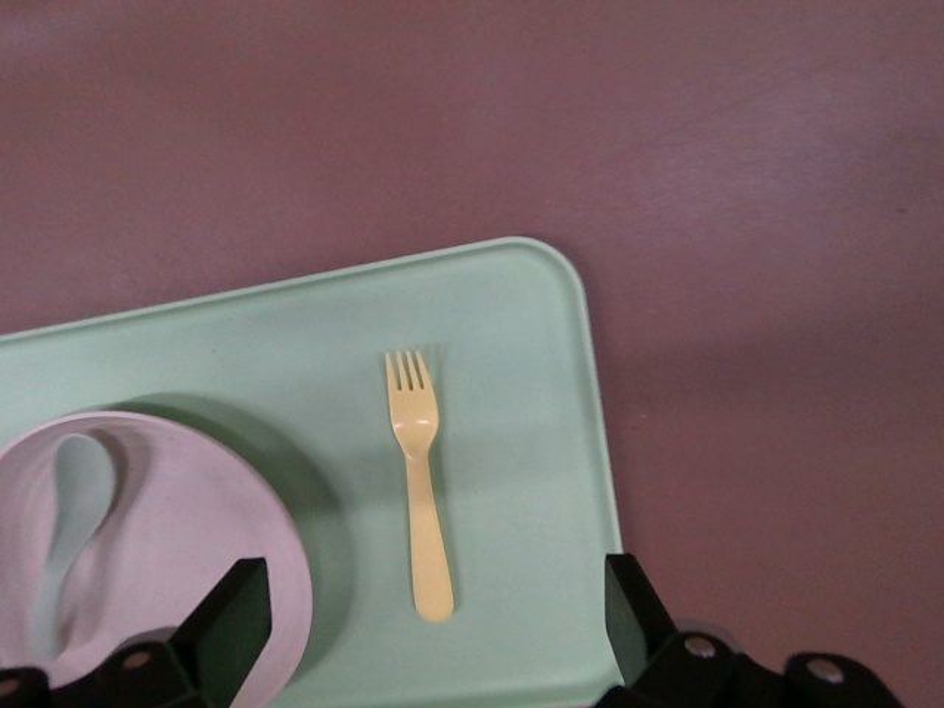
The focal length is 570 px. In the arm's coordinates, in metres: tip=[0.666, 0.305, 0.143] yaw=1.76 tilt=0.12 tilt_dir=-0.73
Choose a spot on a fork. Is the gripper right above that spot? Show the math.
Fork: at (419, 486)
Going straight down, the gripper lands at: (477, 418)
Gap right in the picture ≈ -0.031 m
Gap up in the picture ≈ -0.037 m
Picture right, in the arm's axes = (cos(yaw), sin(yaw)) = (cos(1.76), sin(1.76)) = (-0.188, 0.982)
Picture up, in the arm's axes = (-sin(yaw), cos(yaw)) = (-0.982, -0.188)
Move = gap right · picture right + gap up · picture up = -0.031 · (-0.188, 0.982) + (-0.037) · (-0.982, -0.188) = (0.042, -0.023) m
Goal = tip + move = (0.666, 0.305) + (0.042, -0.023) = (0.708, 0.282) m
Distance to move = √(0.042² + (-0.023)²) = 0.048 m
Lined up (within 0.02 m)? 0.048 ≥ 0.02, so no
